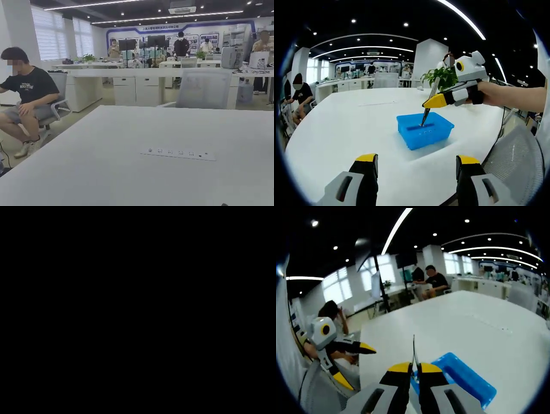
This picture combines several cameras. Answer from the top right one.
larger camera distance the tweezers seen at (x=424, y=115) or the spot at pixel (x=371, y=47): spot at pixel (x=371, y=47)
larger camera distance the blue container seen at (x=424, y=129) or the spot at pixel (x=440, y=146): blue container seen at (x=424, y=129)
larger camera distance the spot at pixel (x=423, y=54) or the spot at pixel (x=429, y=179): spot at pixel (x=423, y=54)
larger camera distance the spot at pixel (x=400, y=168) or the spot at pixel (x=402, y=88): spot at pixel (x=402, y=88)
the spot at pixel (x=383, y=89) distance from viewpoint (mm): 1011
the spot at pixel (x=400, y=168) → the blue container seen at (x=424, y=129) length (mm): 187
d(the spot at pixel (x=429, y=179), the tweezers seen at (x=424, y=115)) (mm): 152
